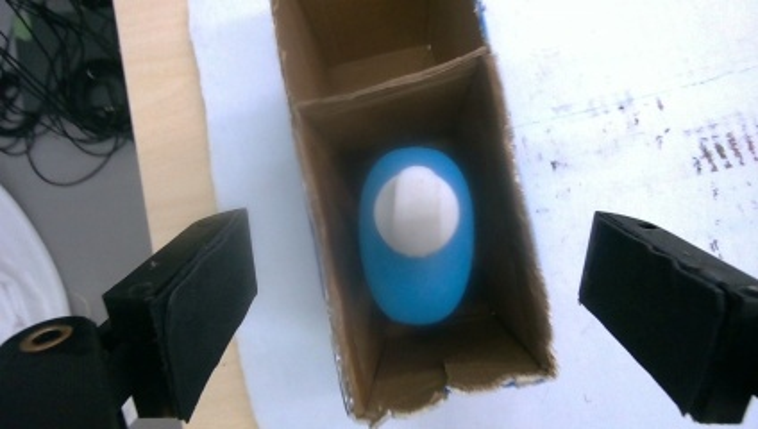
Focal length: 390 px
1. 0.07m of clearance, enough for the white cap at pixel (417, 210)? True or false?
true
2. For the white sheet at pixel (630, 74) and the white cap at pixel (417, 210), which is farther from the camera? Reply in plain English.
Ranking the white sheet at pixel (630, 74) and the white cap at pixel (417, 210) by depth, the farther comes out as the white sheet.
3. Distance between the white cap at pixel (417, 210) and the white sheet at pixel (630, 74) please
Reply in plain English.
The straight-line distance between the white cap at pixel (417, 210) and the white sheet at pixel (630, 74) is 30.2cm.
